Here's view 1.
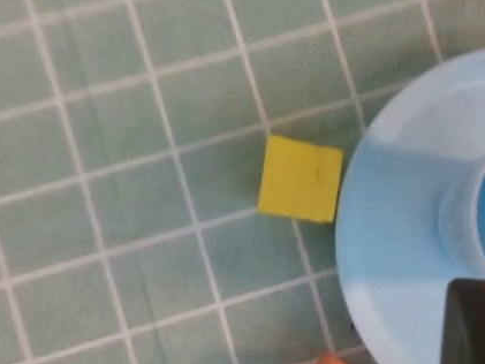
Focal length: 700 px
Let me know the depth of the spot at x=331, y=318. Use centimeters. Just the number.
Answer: 37.5
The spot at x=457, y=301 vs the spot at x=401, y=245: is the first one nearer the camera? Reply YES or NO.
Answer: YES
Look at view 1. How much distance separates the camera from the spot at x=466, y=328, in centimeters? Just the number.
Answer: 9.5
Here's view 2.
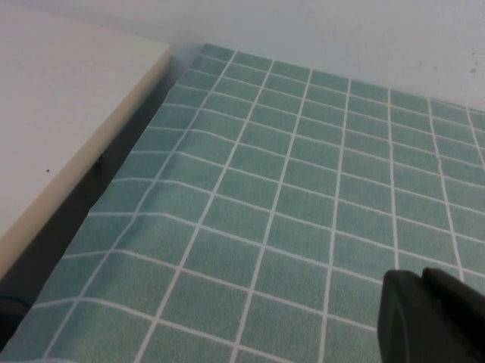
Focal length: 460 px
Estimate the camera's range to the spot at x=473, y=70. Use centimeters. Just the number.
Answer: 50.3
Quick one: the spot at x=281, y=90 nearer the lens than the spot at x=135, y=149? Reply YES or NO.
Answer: NO
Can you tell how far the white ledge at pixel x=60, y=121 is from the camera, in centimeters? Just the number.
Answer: 37.3
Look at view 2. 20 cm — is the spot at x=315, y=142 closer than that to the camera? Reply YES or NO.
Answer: NO
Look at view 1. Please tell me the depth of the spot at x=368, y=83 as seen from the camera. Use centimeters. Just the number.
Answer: 38.3
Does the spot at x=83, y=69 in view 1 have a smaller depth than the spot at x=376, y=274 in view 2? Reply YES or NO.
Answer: NO
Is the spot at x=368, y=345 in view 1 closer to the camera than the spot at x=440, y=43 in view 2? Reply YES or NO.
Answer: YES
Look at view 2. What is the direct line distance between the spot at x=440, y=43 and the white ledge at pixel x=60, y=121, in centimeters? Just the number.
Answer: 38.6
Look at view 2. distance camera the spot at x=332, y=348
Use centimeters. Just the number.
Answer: 26.4
